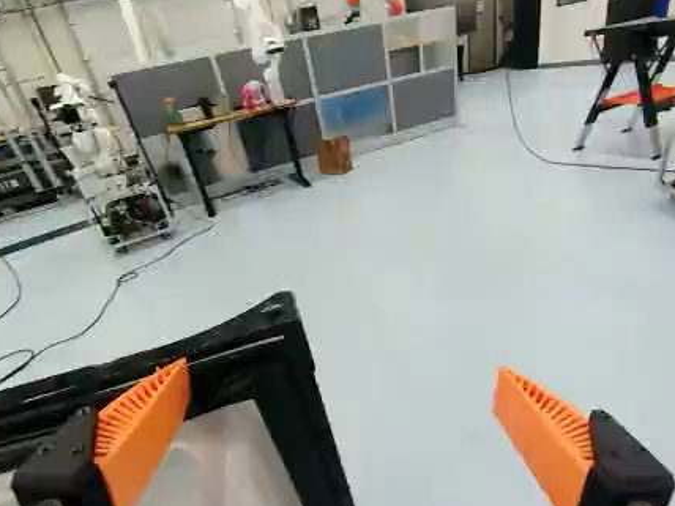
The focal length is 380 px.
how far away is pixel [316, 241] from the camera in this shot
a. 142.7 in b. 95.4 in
b
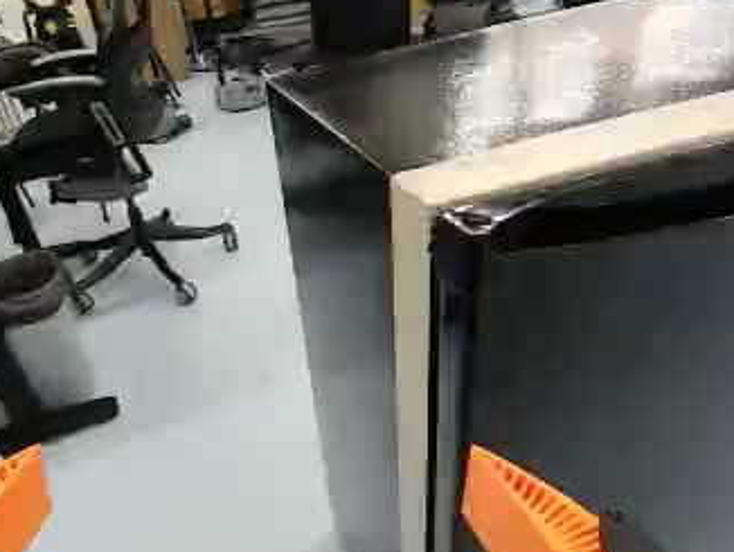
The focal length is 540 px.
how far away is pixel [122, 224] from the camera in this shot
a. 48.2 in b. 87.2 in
b
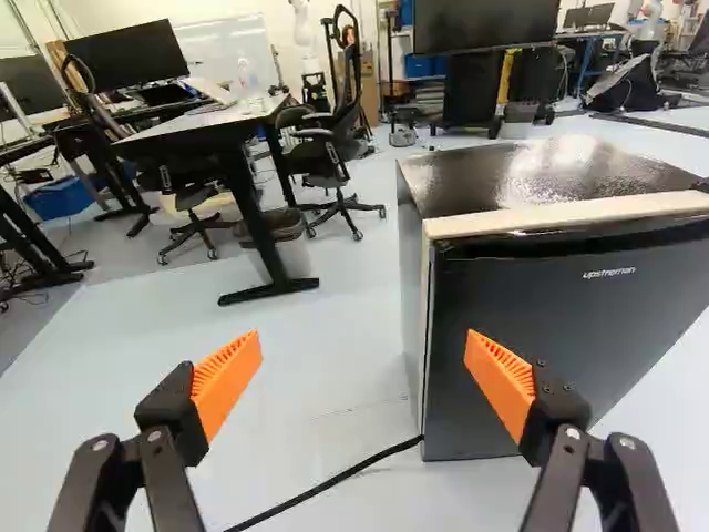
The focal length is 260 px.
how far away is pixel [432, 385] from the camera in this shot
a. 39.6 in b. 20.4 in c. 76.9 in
b
